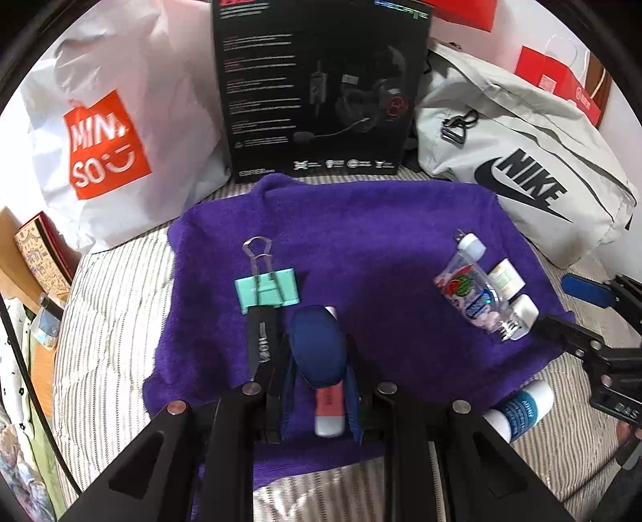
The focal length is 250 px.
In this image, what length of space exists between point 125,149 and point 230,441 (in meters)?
0.202

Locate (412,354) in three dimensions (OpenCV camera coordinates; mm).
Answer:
(69, 55, 165)

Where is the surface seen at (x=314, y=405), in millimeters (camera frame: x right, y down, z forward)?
(-2, 81, 144)

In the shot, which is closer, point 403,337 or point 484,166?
point 403,337

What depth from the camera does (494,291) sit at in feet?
0.505

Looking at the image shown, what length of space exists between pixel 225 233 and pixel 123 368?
151 millimetres

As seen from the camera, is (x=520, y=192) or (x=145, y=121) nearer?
(x=145, y=121)

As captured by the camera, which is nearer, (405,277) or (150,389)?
(150,389)

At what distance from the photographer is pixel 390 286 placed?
19.5cm

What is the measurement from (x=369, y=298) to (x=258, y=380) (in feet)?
0.407

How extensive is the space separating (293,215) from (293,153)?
0.295 feet

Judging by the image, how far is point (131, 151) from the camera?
0.130 metres

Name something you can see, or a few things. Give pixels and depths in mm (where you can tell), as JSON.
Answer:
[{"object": "blue label", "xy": [521, 409]}, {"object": "white Miniso bag", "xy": [108, 140]}, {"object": "black stick", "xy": [263, 341], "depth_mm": 154}, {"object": "black headset box", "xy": [321, 88], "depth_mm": 189}, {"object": "pink marker", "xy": [329, 406], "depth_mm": 134}, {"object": "teal binder clip", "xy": [266, 289], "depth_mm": 174}]

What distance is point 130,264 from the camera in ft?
0.678

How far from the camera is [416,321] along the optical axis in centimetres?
17.9

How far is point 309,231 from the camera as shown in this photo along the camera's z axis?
220 mm

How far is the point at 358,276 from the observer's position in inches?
7.87

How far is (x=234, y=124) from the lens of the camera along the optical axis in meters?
0.205
